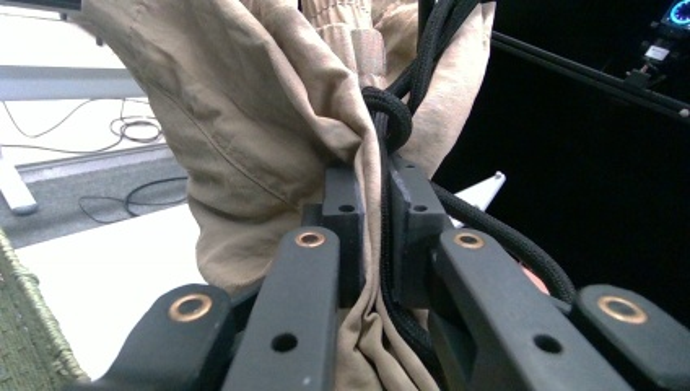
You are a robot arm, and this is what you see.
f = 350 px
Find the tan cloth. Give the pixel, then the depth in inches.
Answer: <244, 113>, 4.8 inches
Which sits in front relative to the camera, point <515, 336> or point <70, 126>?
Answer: Point <515, 336>.
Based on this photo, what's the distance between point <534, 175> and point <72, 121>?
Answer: About 88.2 inches.
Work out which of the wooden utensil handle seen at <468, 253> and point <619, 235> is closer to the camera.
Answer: No wooden utensil handle visible.
